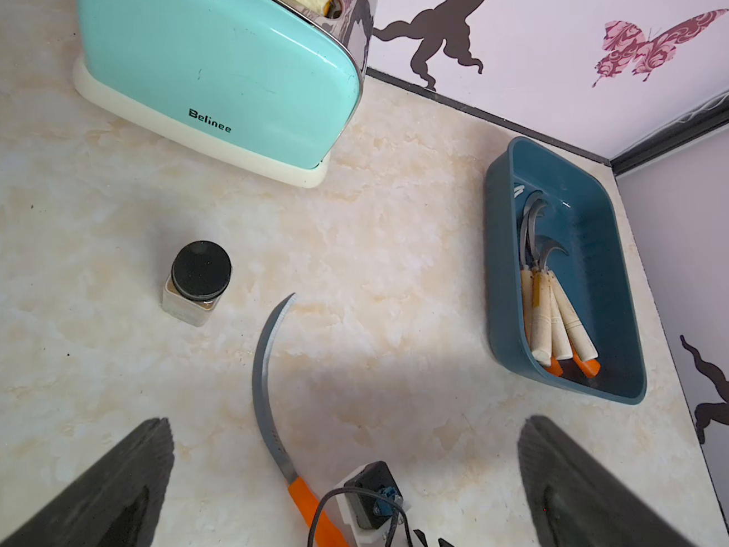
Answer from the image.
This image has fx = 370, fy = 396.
Q1. alignment move for the toaster?
A1. Just 11.0 cm to the left and 6.5 cm up.

Q2. sideways move needed to align with the jar at x=201, y=269?
A2. Maybe 10.5 cm to the left.

Q3. What's the distance from my viewpoint to the toaster?
A3. It's 31.1 cm away.

Q4. how far is the jar at x=201, y=269 in front of gripper along the direction its pointing
A4. 17.5 cm.

